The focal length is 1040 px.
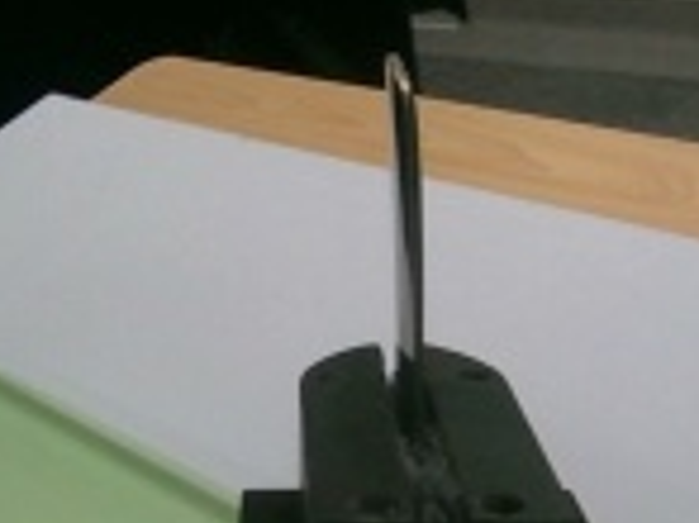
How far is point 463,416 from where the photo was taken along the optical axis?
0.096m

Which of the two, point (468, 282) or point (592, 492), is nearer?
point (592, 492)

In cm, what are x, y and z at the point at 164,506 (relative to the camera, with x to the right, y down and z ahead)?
(-7.6, 10.0, 41.1)

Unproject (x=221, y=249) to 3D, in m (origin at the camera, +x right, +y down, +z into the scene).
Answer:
(-0.069, -0.006, 0.552)

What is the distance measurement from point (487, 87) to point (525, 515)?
1.894 meters

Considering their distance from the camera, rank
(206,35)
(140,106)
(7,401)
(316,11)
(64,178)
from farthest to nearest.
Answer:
(316,11) > (206,35) > (140,106) > (64,178) > (7,401)

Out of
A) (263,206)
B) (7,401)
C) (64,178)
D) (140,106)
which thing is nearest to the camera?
(7,401)

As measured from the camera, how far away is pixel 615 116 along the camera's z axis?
176.1 centimetres

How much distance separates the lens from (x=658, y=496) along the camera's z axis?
36.7cm

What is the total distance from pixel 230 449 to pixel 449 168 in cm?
23.7

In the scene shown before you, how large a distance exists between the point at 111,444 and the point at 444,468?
369 millimetres

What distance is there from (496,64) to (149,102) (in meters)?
1.311

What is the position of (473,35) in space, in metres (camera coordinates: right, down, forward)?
(0.238, -0.436, 2.089)

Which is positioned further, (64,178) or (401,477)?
(64,178)

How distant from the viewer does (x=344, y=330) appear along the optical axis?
479mm

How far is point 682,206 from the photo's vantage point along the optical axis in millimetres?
525

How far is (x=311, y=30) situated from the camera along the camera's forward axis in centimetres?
159.7

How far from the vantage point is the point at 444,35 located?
6.936ft

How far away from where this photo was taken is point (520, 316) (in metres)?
0.460

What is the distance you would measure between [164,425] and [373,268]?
0.427ft

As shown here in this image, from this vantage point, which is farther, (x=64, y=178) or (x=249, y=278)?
(x=64, y=178)

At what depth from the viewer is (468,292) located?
480 mm

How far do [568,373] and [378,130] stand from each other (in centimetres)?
27.0
